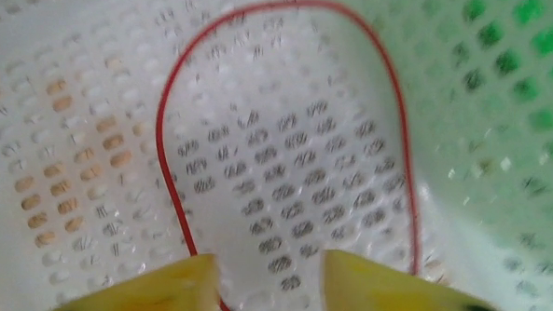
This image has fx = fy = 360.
Q1. What is the separation between the fingertips and the white basket at (45, 25) in millimeters? Just the number.
A1. 167

